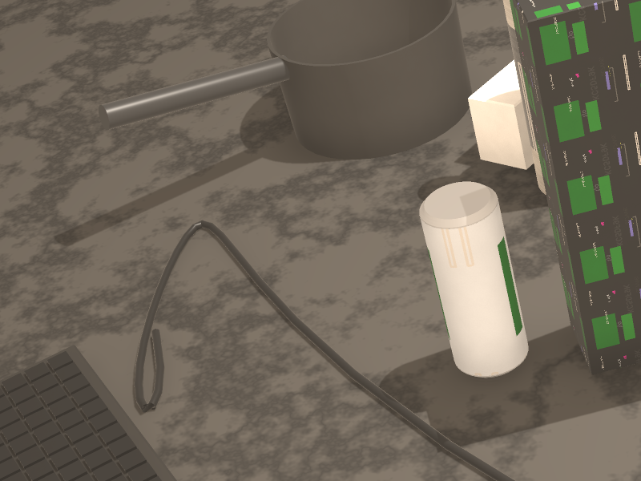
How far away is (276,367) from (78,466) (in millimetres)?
165

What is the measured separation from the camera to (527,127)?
1322mm

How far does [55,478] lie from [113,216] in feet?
1.215

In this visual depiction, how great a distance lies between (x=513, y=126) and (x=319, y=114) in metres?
0.181

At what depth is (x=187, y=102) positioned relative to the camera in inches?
55.15

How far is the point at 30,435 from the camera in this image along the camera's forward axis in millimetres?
1203

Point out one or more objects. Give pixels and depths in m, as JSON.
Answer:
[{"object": "can", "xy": [474, 278], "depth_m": 1.113}]

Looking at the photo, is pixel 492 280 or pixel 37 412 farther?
pixel 37 412

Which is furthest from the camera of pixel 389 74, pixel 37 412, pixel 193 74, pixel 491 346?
pixel 193 74

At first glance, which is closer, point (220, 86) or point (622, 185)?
point (622, 185)

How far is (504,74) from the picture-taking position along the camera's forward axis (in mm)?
1393

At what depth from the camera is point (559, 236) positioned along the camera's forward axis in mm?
1118

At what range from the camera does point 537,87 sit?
1.030 meters

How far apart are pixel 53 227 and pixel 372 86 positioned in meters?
0.313

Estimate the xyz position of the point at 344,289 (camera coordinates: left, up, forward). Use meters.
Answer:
(-0.019, -0.038, 1.295)

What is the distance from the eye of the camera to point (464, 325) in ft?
3.733

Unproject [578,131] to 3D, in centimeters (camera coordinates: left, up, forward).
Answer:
(-16.1, 6.8, 103.9)

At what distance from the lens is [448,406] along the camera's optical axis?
1149mm
